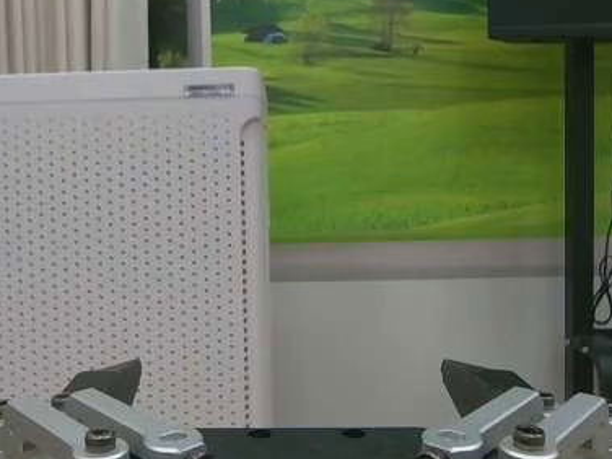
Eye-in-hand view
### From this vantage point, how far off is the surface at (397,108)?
1.41m

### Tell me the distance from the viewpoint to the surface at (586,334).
1.29m

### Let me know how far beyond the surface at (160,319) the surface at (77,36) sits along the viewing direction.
0.35m

